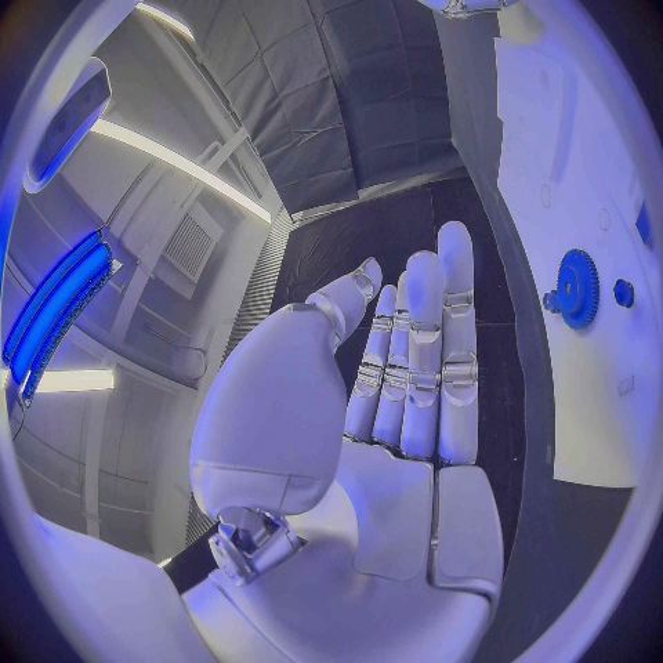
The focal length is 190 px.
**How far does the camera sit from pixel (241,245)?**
1.94 m.

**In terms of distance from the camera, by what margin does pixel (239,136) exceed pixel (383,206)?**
0.45 m.

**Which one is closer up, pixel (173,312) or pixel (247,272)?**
Pixel (173,312).

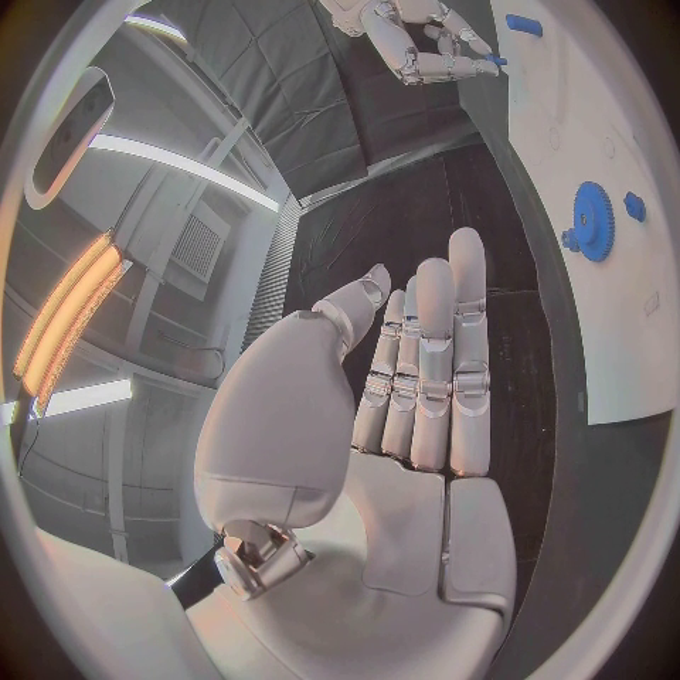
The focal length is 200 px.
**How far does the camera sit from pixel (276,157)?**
0.96 m.

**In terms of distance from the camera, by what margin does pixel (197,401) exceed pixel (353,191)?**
0.27 m.

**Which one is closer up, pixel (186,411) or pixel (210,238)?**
Pixel (186,411).

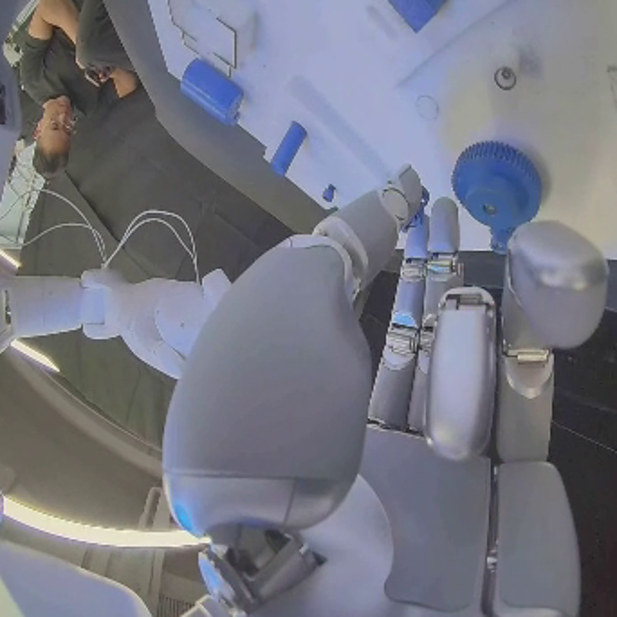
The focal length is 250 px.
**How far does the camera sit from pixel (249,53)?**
0.16 m.

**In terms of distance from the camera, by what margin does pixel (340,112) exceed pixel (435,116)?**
0.05 m.

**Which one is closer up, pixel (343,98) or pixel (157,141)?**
Pixel (343,98).

